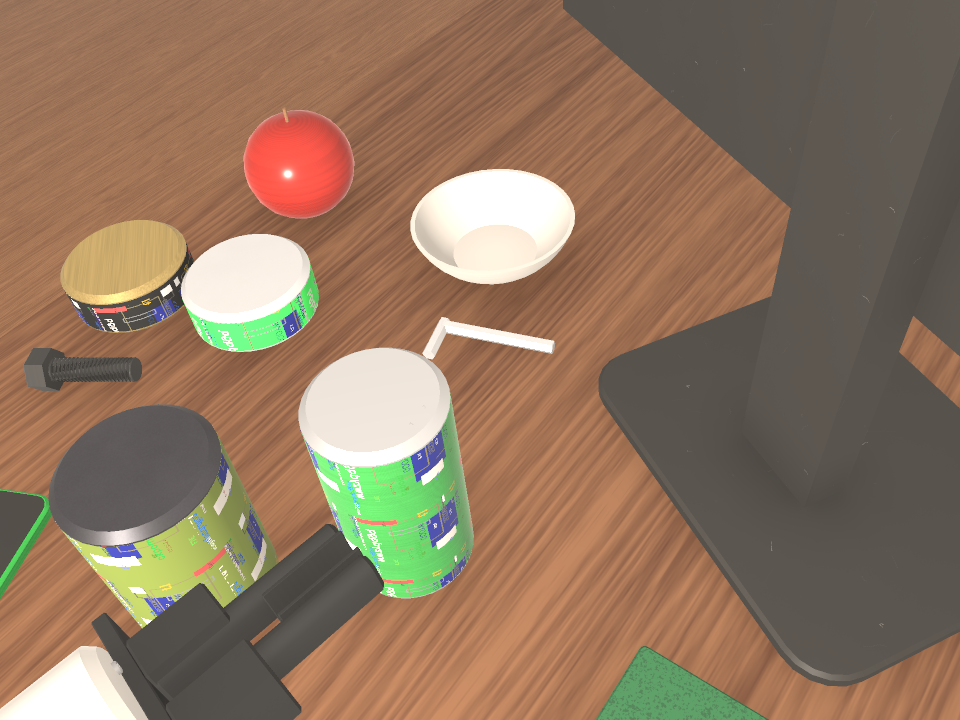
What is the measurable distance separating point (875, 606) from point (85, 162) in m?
2.12

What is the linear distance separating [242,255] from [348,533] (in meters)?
0.25

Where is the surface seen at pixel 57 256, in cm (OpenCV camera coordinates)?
(-90.1, -22.1, 187.3)

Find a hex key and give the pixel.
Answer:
(484, 336)

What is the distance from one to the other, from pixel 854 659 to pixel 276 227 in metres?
0.48

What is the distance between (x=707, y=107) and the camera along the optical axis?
1.483 ft

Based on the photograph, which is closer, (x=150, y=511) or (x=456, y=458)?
(x=150, y=511)

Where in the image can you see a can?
(159, 510)

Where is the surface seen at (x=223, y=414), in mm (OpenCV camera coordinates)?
(-157, 33, 538)

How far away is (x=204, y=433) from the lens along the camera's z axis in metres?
0.39

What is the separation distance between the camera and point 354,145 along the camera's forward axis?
2.374ft

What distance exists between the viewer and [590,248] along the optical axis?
24.14 inches

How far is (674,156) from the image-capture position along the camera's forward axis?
2.221 ft

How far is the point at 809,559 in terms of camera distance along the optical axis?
0.43m

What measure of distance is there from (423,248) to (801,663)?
1.087 ft

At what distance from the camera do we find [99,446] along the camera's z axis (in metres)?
0.39

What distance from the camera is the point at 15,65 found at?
2.47 metres

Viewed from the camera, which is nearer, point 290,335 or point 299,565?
point 299,565

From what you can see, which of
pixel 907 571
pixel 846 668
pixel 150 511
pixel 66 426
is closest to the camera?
pixel 150 511
